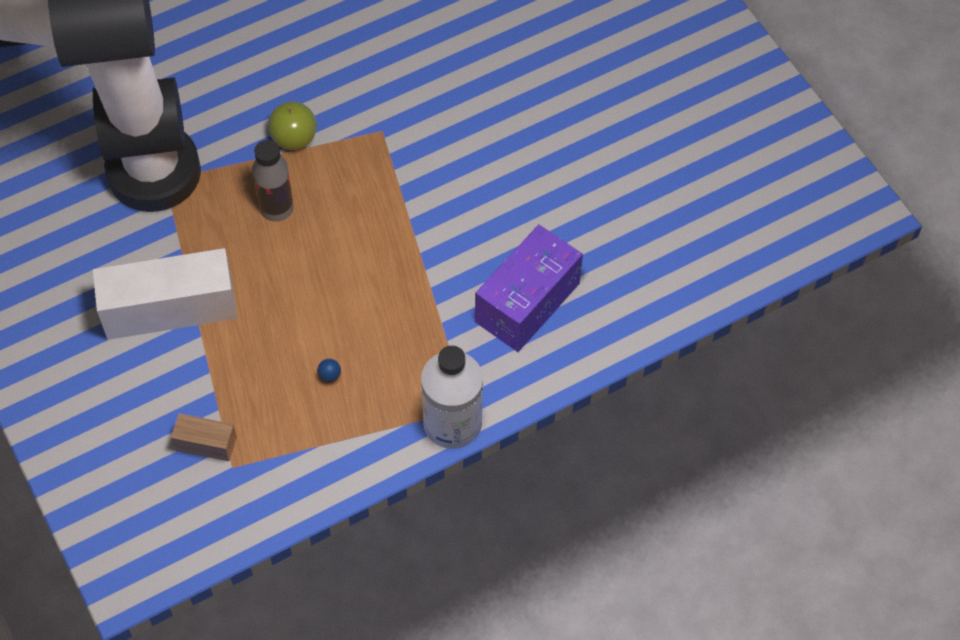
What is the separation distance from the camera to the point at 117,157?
2149 mm

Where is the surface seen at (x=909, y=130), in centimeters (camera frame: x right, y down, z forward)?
(74.7, -33.0, 310.8)

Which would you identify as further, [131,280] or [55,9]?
[131,280]

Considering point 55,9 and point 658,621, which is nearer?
point 55,9

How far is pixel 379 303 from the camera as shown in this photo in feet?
7.14

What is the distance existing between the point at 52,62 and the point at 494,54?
1.906 feet

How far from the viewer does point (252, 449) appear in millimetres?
2080

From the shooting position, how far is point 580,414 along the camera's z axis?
2.84 meters

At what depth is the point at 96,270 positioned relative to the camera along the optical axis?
2.11 metres

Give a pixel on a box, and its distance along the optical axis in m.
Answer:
(528, 288), 2.103 m

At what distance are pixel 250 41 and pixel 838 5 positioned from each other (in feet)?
4.29

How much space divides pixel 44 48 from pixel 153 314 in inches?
18.36

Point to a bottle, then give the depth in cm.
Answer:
(452, 398), 197.8 cm

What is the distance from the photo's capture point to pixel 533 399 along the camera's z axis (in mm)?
2114

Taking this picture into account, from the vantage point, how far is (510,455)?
280.3 cm

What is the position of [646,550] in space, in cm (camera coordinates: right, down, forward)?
(25.4, 35.2, 272.8)

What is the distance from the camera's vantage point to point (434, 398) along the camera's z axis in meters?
1.98

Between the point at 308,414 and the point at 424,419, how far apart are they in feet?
0.47

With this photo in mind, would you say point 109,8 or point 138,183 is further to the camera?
point 138,183
